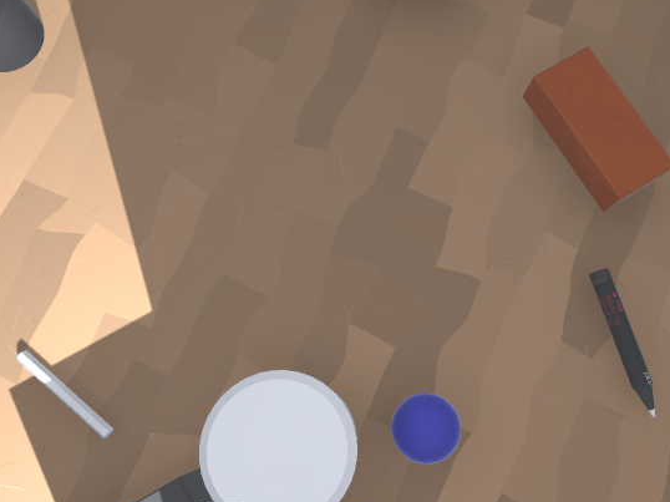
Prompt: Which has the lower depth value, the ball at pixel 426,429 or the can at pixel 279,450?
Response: the can

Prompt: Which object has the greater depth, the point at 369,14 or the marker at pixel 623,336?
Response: the point at 369,14

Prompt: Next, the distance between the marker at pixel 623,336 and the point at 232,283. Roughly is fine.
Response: ~243 millimetres

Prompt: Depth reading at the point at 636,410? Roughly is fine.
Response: ~376 millimetres

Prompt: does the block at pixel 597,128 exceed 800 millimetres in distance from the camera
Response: no

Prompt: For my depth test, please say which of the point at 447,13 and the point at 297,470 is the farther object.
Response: the point at 447,13

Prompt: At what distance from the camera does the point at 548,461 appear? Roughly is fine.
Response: ~370 millimetres

